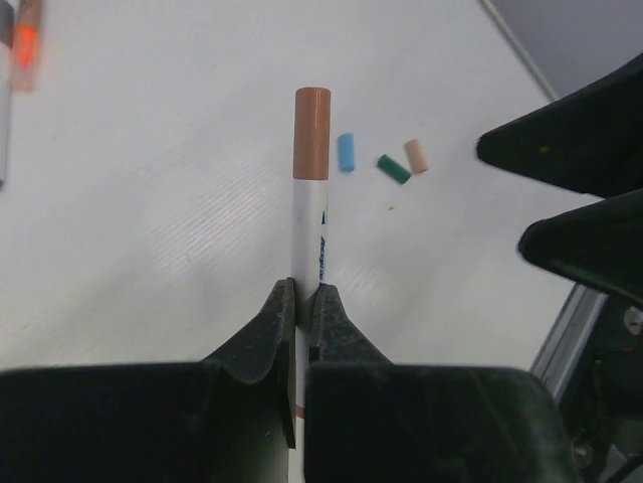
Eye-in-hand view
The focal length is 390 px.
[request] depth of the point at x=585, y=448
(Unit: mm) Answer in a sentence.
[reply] The camera sees the point at x=585, y=448 at a depth of 382 mm.
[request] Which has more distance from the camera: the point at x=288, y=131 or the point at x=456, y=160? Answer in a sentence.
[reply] For the point at x=456, y=160 versus the point at x=288, y=131, the deeper object is the point at x=456, y=160.
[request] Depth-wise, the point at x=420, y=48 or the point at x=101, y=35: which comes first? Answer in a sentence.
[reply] Looking at the point at x=420, y=48 and the point at x=101, y=35, the camera sits closer to the point at x=101, y=35.
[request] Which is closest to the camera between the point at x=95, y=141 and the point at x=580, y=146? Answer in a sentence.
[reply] In the depth comparison of the point at x=95, y=141 and the point at x=580, y=146, the closer one is the point at x=580, y=146.
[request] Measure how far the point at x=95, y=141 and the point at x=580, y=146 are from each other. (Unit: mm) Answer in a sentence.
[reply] The distance from the point at x=95, y=141 to the point at x=580, y=146 is 281 mm.
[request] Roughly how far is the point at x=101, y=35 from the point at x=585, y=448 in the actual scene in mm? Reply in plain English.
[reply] Straight-line distance, the point at x=101, y=35 to the point at x=585, y=448: 547 mm.
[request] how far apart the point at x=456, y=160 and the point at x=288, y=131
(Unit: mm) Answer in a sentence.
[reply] A straight line from the point at x=456, y=160 to the point at x=288, y=131 would be 177 mm long.
